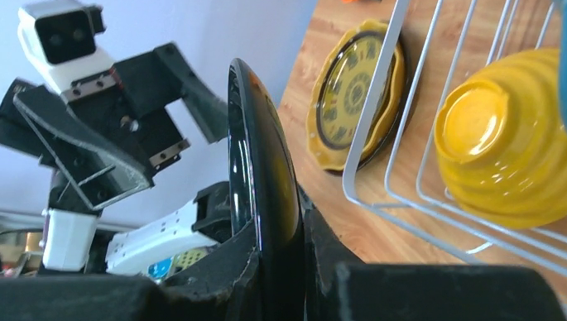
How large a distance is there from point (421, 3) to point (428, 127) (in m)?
0.16

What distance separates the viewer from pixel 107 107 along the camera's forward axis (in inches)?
12.69

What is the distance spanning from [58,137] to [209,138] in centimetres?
11.8

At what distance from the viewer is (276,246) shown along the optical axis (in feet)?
0.32

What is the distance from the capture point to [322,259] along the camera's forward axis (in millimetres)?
86

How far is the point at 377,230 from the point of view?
1.281 feet

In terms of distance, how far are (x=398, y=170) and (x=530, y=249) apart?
0.16 m

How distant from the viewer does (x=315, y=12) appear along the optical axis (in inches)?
27.47

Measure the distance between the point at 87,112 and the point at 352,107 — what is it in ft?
0.95

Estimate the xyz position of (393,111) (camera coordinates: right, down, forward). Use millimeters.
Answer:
(117, -52, 370)

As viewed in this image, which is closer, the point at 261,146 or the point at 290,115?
the point at 261,146

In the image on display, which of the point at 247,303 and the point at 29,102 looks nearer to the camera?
the point at 247,303

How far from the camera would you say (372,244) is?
1.296 ft

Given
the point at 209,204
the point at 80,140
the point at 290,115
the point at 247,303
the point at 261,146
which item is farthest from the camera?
the point at 290,115

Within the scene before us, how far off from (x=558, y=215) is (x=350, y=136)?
256mm

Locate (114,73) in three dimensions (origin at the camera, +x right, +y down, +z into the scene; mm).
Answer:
(-146, -76, 318)

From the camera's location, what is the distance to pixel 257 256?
9.2 centimetres

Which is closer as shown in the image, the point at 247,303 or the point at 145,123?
the point at 247,303

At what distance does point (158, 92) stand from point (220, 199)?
8.46 inches

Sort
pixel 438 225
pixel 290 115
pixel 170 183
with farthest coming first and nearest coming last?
pixel 170 183, pixel 290 115, pixel 438 225

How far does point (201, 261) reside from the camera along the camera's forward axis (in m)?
0.09

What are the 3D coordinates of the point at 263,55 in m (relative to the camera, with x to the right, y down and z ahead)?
(-0.040, -0.220, 0.756)

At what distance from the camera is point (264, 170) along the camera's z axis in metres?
0.10
